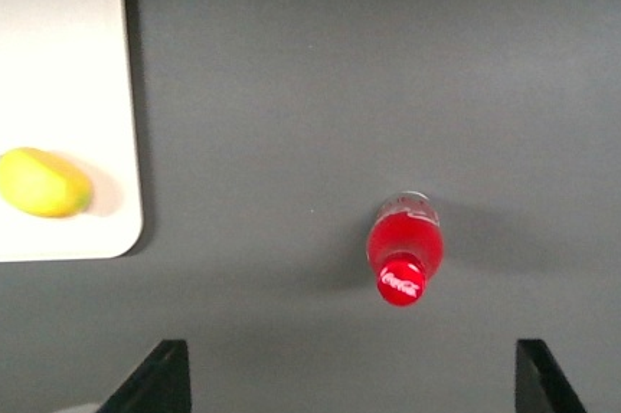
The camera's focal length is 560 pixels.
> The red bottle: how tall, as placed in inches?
About 7.5 inches
